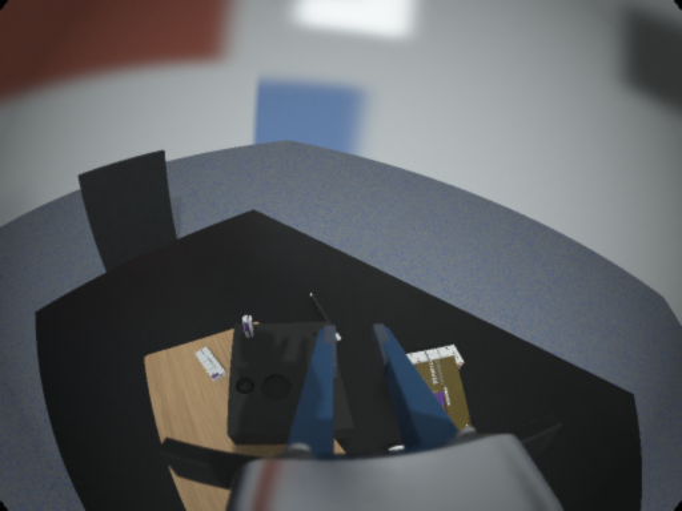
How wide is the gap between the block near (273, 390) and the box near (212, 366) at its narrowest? ~15 mm
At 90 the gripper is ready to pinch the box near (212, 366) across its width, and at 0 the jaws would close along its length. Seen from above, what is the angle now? ~42 deg
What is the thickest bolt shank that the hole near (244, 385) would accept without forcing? ~25 mm
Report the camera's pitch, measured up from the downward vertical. ~57 deg
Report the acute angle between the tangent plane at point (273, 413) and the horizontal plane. ~0 deg
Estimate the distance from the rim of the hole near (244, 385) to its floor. ~18 mm
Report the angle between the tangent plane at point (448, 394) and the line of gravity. ~68 deg
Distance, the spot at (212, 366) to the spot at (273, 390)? ~109 mm
